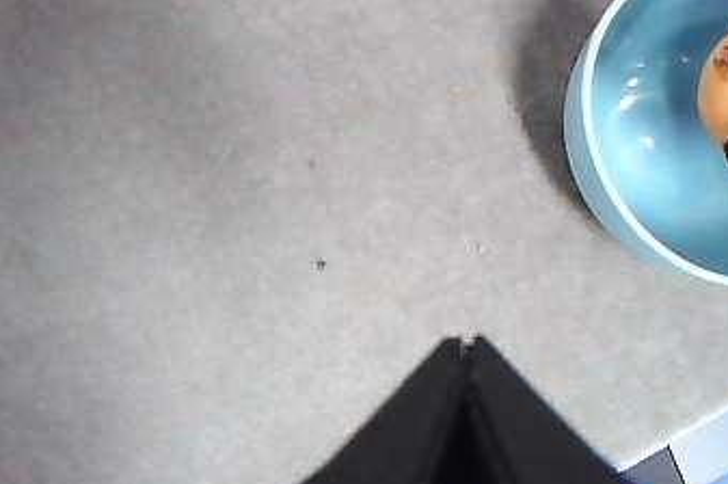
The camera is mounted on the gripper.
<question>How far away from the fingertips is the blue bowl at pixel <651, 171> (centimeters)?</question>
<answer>27.9</answer>
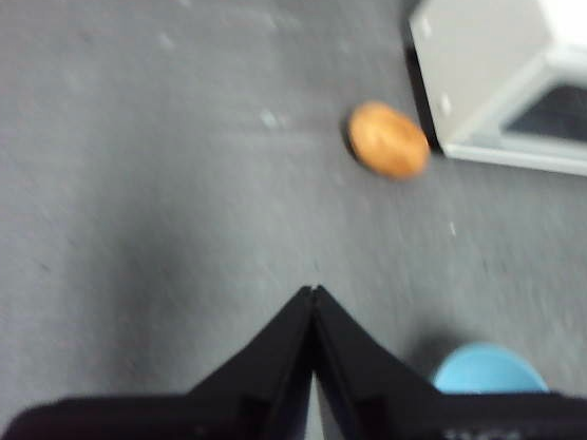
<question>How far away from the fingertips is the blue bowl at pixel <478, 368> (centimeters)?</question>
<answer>33.9</answer>
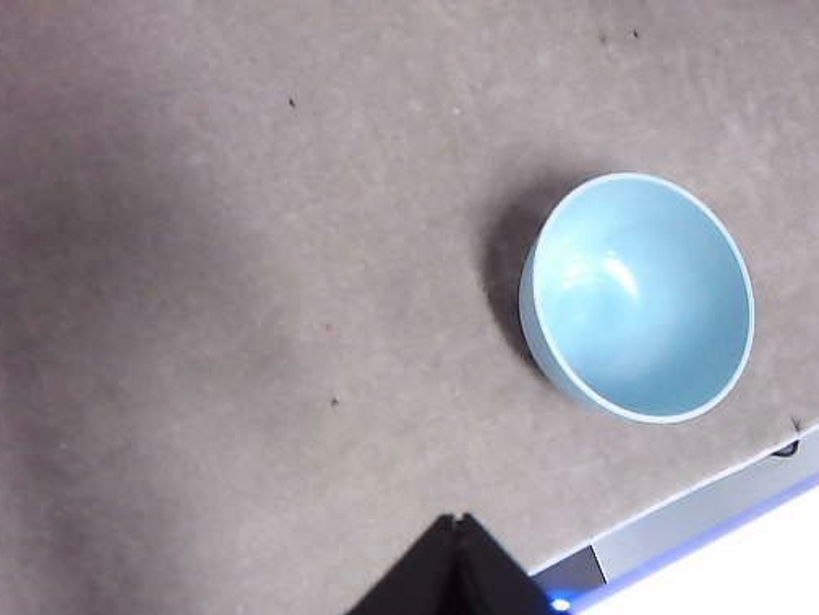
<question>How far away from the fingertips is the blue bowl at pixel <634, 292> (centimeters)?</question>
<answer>30.3</answer>
